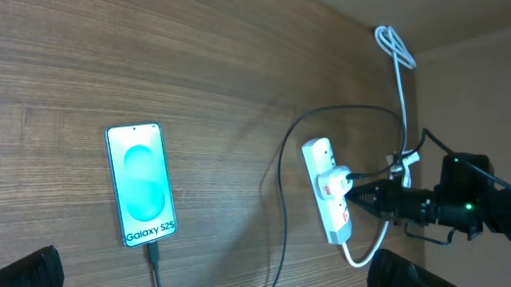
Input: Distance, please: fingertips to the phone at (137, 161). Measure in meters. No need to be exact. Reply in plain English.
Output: The distance separating the phone at (137, 161) from the fingertips is 0.31 meters.
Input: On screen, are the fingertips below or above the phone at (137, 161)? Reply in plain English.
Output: The fingertips appear below the phone at (137, 161) in the photo.
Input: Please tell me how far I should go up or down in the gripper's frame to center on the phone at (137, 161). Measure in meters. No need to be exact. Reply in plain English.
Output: The up/down move of the end effector in its own frame that lines it up with the phone at (137, 161) is 0.11 meters down.
